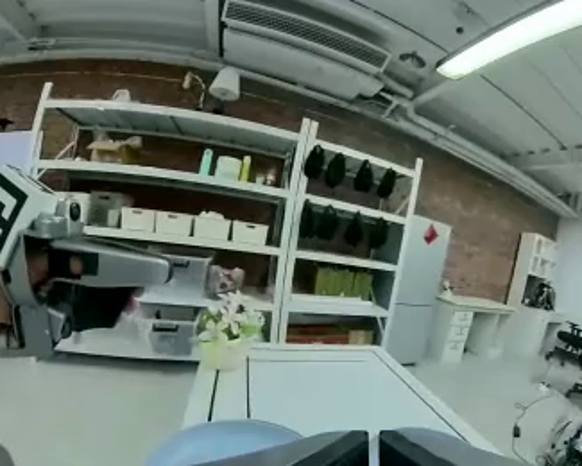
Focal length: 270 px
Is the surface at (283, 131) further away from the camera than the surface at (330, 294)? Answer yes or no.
No

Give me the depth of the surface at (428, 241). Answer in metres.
About 2.37 meters

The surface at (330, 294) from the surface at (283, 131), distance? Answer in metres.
About 1.42 meters

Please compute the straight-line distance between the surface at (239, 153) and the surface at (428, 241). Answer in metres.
About 1.97 meters

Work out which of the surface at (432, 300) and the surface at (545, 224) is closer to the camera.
The surface at (432, 300)

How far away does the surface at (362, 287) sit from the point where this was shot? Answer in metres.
About 2.50 meters

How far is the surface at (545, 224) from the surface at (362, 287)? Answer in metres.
About 4.02 meters

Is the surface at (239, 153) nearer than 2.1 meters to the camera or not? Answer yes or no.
No

